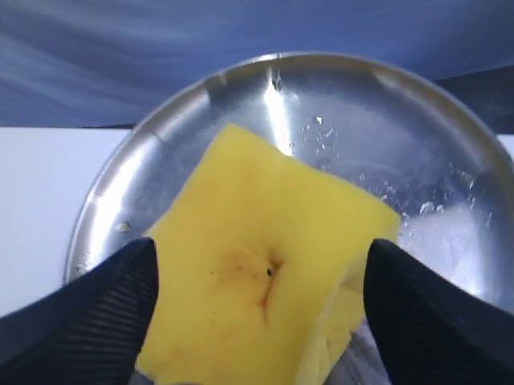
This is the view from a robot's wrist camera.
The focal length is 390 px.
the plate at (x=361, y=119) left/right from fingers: Right: 7.0 cm.
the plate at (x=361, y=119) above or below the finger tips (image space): Above.
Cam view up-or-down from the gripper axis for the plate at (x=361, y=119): Up.
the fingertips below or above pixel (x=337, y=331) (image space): Above.
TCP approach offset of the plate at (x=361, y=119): 15.6 cm.
